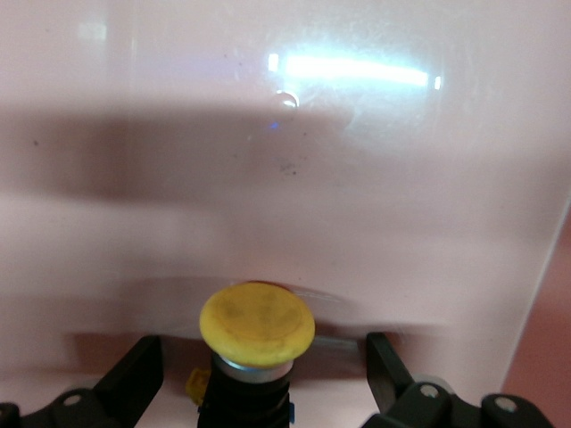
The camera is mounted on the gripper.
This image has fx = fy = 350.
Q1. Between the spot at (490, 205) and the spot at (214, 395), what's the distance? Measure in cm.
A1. 12.0

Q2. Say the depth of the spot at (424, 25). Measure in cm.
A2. 10.9

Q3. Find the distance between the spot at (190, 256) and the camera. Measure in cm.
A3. 13.2

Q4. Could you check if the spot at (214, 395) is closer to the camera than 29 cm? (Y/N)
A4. Y

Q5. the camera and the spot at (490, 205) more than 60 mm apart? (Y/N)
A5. Y

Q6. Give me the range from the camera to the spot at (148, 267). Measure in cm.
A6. 13.3

